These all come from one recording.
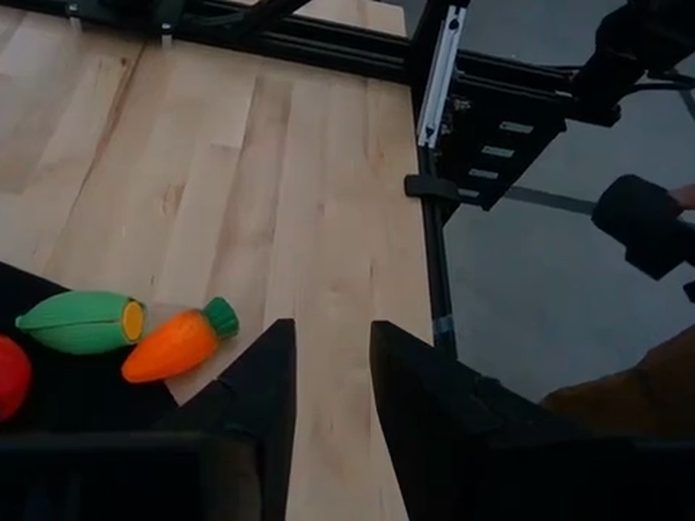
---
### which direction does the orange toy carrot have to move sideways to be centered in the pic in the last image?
right

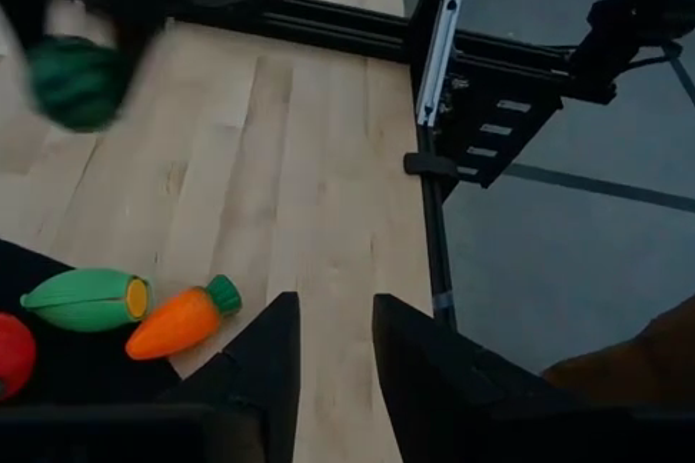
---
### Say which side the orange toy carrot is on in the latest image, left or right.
left

